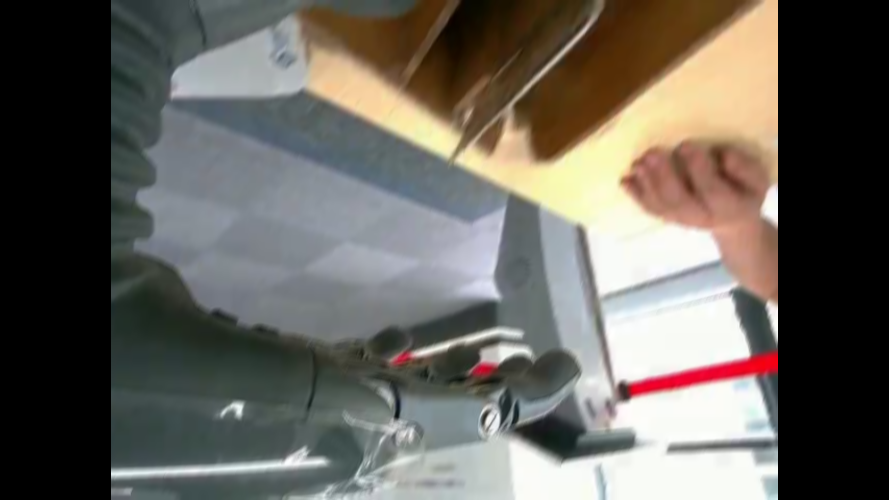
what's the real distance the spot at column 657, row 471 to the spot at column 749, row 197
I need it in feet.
12.1

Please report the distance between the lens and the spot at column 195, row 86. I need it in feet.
0.9

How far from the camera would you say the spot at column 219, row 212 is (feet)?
6.5

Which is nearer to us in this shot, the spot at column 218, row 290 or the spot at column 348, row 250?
spot at column 348, row 250

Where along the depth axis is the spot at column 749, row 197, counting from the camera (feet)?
1.4

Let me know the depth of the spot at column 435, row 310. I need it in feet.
11.7

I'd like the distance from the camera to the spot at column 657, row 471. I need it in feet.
11.1

